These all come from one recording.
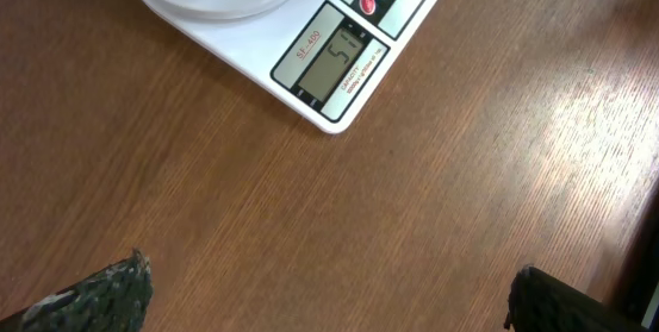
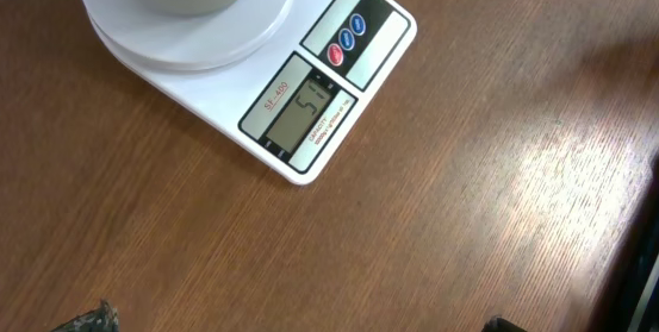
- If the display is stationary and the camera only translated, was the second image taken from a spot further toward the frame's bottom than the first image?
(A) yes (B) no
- B
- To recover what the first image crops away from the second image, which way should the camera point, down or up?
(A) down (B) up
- B
